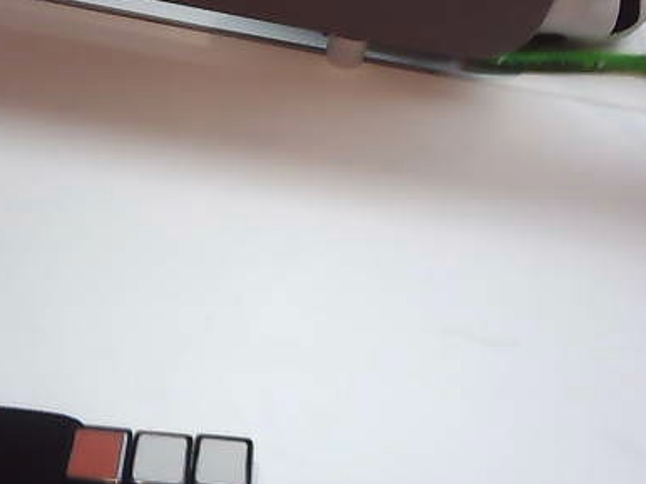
Prompt: What's the depth to the spot at pixel (213, 344) (mm)? A rough figure will do. Reply in plain English.
Response: The z-distance from the camera to the spot at pixel (213, 344) is 330 millimetres.

Prompt: What's the camera depth reading for the spot at pixel (215, 9) (mm)? A rough figure will do. Reply in plain English.
Response: From the viewpoint of this photo, the spot at pixel (215, 9) is 443 millimetres away.

Prompt: I need to know: is the spot at pixel (71, 57) over 700 millimetres from the camera? Yes or no?
Response: No.

Prompt: whats closer to the camera the spot at pixel (489, 124) or the spot at pixel (198, 479)
Reply in plain English.
Response: Between the spot at pixel (198, 479) and the spot at pixel (489, 124), the nearer to the camera turns out to be the spot at pixel (198, 479).

Prompt: How much is the distance from the spot at pixel (489, 124) to the spot at pixel (241, 469) (mm)? A rough figure will do. Reply in plain English.
Response: The real-world distance between the spot at pixel (489, 124) and the spot at pixel (241, 469) is approximately 287 millimetres.

